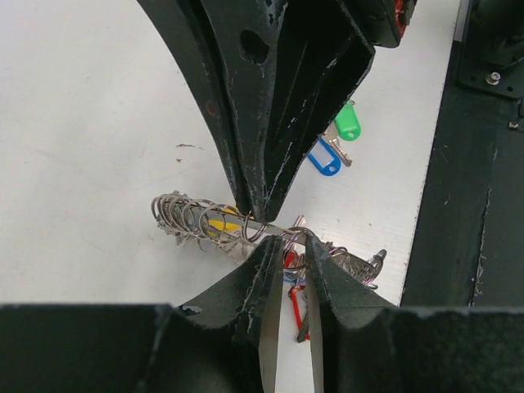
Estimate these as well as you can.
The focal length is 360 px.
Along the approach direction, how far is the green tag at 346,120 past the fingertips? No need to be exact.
21 centimeters
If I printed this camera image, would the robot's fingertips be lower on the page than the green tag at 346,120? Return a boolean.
True
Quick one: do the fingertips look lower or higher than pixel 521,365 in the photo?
Higher
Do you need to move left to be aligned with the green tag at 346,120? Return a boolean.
False
